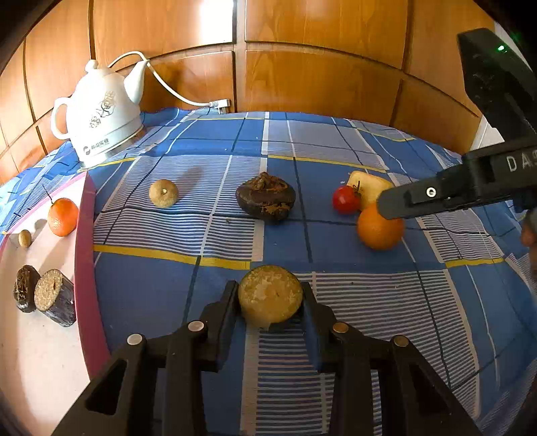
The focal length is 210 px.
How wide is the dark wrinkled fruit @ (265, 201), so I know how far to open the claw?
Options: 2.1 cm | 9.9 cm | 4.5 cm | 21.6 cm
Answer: 4.5 cm
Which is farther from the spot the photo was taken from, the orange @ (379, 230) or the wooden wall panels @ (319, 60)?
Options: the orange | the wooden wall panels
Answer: the wooden wall panels
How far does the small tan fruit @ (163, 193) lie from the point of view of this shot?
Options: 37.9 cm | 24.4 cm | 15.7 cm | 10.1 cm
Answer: 15.7 cm
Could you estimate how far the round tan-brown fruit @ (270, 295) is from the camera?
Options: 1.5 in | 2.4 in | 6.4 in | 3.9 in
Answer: 3.9 in
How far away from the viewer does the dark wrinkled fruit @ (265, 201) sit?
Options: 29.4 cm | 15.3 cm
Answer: 15.3 cm
